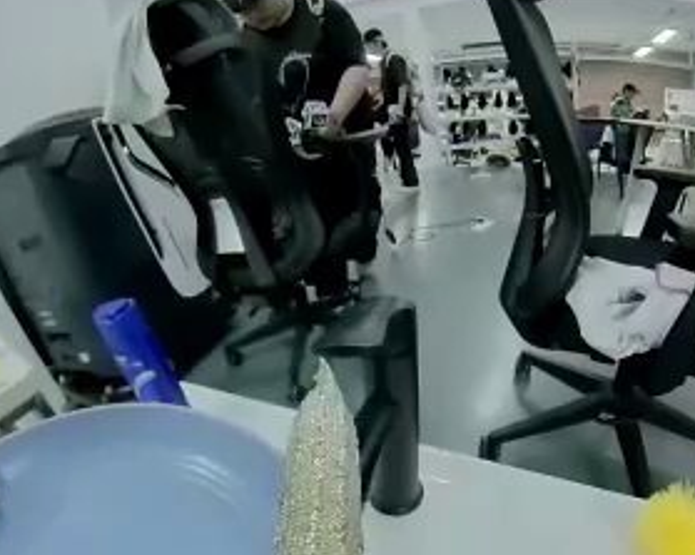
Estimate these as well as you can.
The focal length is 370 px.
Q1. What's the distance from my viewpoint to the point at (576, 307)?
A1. In this image, the depth of the point at (576, 307) is roughly 0.541 meters.

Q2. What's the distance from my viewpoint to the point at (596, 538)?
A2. In this image, the depth of the point at (596, 538) is roughly 0.212 meters.

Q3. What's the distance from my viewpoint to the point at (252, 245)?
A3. In this image, the depth of the point at (252, 245) is roughly 1.053 meters.

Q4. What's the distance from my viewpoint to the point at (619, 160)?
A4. In this image, the depth of the point at (619, 160) is roughly 3.546 meters.

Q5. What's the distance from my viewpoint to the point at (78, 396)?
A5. In this image, the depth of the point at (78, 396) is roughly 1.266 meters.

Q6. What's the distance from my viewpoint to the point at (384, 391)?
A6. In this image, the depth of the point at (384, 391) is roughly 0.227 meters.

